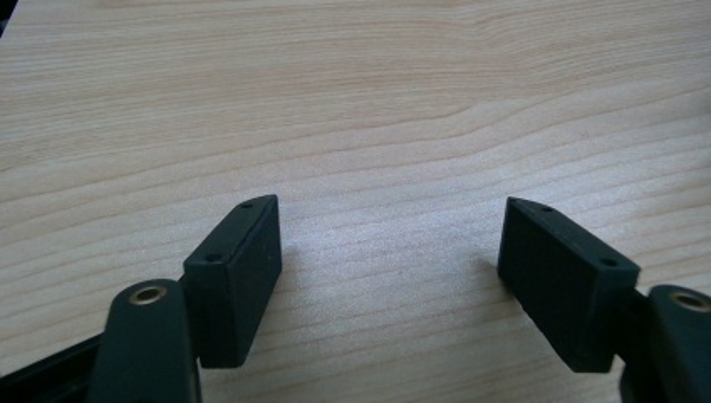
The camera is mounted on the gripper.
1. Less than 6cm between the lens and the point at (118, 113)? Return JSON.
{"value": false}
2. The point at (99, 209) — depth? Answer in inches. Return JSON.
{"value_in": 4.7}
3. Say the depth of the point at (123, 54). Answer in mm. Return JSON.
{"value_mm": 154}
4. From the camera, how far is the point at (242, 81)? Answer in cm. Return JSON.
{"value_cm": 14.7}
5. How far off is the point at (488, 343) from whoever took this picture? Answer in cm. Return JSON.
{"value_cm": 10.0}
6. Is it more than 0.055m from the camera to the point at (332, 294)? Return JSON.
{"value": true}
